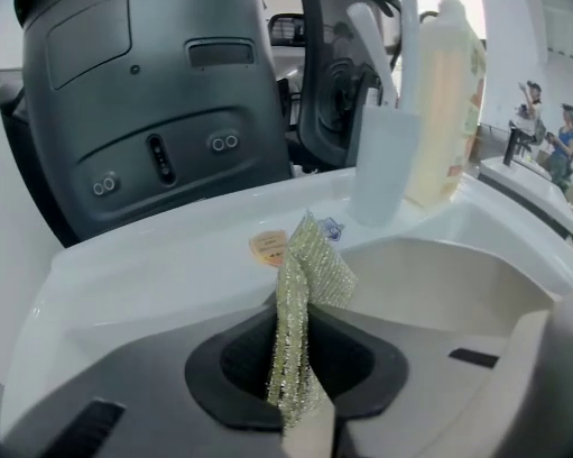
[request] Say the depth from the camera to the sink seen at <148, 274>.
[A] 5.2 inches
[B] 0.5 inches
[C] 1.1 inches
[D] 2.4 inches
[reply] [A]
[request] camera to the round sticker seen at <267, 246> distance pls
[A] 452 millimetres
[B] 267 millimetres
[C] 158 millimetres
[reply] [C]
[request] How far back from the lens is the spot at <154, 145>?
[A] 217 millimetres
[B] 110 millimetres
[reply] [A]
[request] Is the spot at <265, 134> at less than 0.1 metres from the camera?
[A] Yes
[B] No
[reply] [B]
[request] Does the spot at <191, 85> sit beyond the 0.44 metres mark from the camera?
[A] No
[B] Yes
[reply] [A]
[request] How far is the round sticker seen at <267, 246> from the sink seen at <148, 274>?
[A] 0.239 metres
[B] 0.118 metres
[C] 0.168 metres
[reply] [B]
